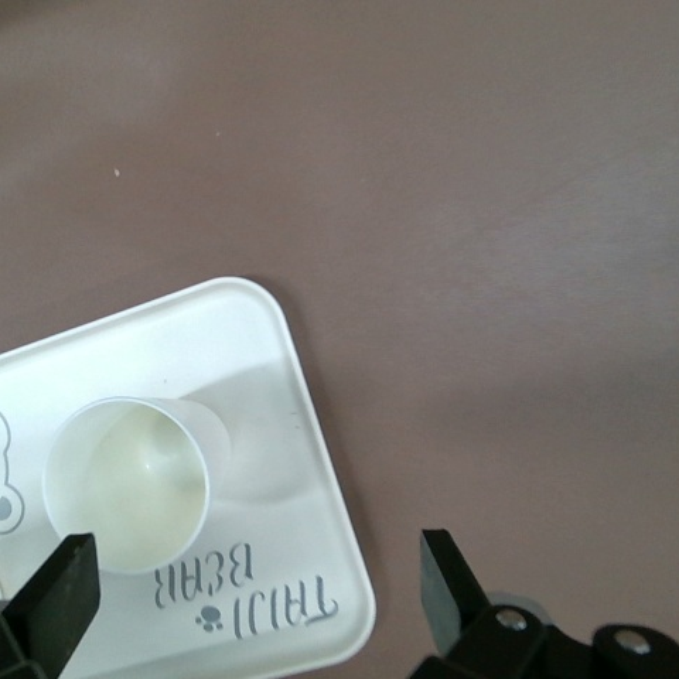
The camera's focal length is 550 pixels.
Locate the tray with one point. (Use "skip" if it's out of view.)
(292, 382)
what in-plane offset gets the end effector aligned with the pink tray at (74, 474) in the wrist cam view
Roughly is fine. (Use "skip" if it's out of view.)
skip
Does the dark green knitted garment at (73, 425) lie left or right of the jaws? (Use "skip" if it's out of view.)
skip
